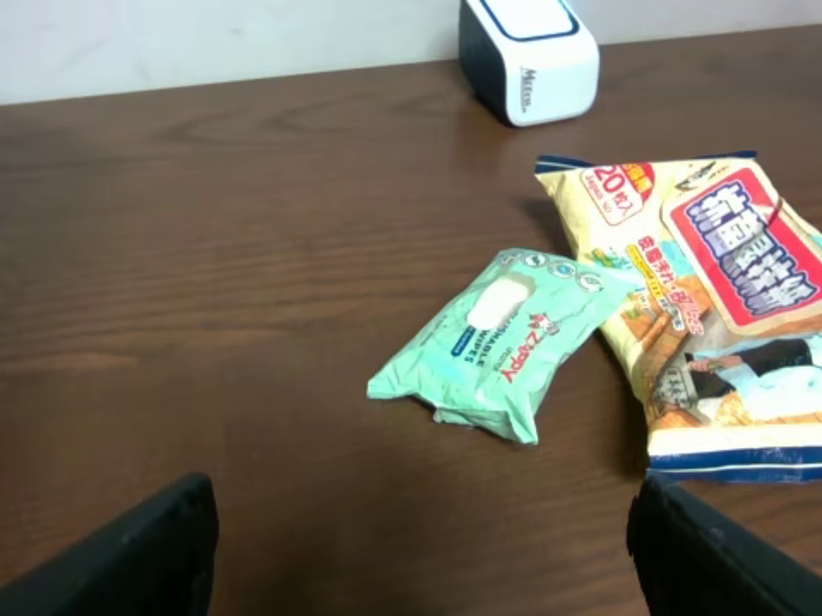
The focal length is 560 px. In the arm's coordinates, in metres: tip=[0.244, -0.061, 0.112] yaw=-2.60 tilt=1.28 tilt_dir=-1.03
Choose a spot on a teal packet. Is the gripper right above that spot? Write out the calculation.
Teal packet: at (478, 361)
Spot straight below the gripper: below the image
Error right in the image ≈ 0.028 m
Error up in the image ≈ 0.118 m
Image right, in the arm's axes = (cos(yaw), sin(yaw)) = (cos(-2.60), sin(-2.60)) = (-0.857, -0.516)
Image up, in the arm's axes = (-sin(yaw), cos(yaw)) = (0.516, -0.857)
Move = error right * image right + error up * image up = 0.028 * (-0.857, -0.516) + 0.118 * (0.516, -0.857) = (0.037, -0.116) m
New position = tip + move = (0.244, -0.061) + (0.037, -0.116) = (0.281, -0.177) m
Length of the move = sqrt(0.037^2 + (-0.116)^2) = 0.122 m
Lined up (within 0.02 m)? 0.122 >= 0.02, so no
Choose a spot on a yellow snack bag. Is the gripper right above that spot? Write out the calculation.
Yellow snack bag: at (795, 390)
Spot straight below the gripper: below the image
Error right in the image ≈ 0.143 m
Error up in the image ≈ 0.085 m
Image right, in the arm's axes = (cos(yaw), sin(yaw)) = (cos(-2.60), sin(-2.60)) = (-0.857, -0.516)
Image up, in the arm's axes = (-sin(yaw), cos(yaw)) = (0.516, -0.857)
Move = error right * image right + error up * image up = 0.143 * (-0.857, -0.516) + 0.085 * (0.516, -0.857) = (-0.079, -0.147) m
New position = tip + move = (0.244, -0.061) + (-0.079, -0.147) = (0.165, -0.208) m
Length of the move = sqrt((-0.079)^2 + (-0.147)^2) = 0.167 m
Lined up (within 0.02 m)? 0.167 >= 0.02, so no
